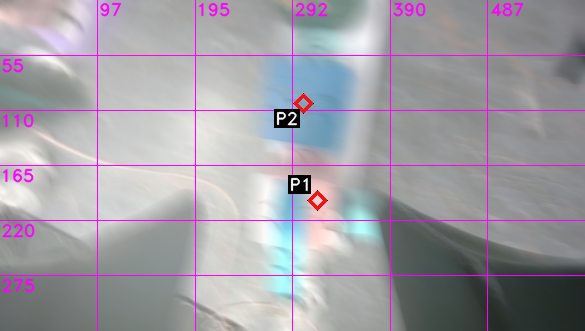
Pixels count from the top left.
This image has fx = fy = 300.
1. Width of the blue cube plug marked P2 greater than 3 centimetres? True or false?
true
